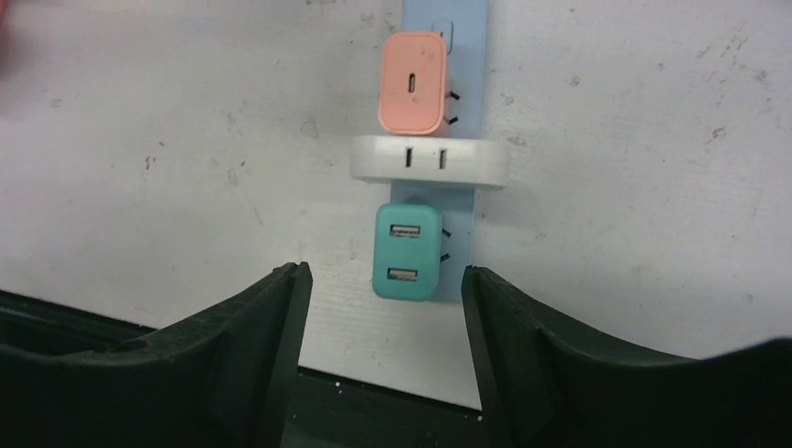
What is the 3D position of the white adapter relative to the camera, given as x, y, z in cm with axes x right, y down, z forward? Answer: (1.4, -2.3, 15.2)
